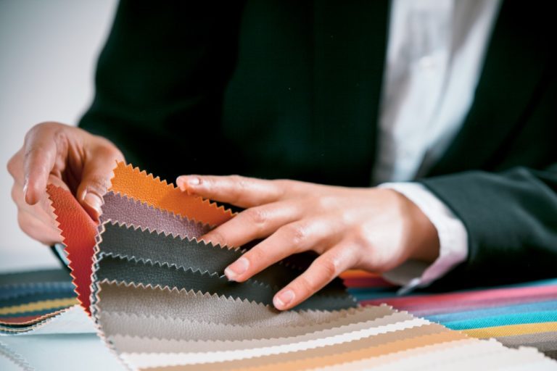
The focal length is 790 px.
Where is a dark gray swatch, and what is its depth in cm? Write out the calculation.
Pixel: (202, 283)
Edges: (98, 266), (355, 305)
Span in the image = √((355 − 98)² + (305 − 266)²) = 260 px
Real span ≈ 18.0 cm
Depth = focal length × real span ÷ span in the image = 790 × 18.0 ÷ 260 = 54.7 cm
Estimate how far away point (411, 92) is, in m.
0.82
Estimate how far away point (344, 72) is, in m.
0.73
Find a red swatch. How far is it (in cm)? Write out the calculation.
Pixel: (75, 239)
Edges: (62, 188), (90, 313)
Span in the image = √((90 − 62)² + (313 − 188)²) = 128 px
Real span ≈ 8.5 cm
Depth = focal length × real span ÷ span in the image = 790 × 8.5 ÷ 128 = 52.5 cm
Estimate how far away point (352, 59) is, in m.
0.73
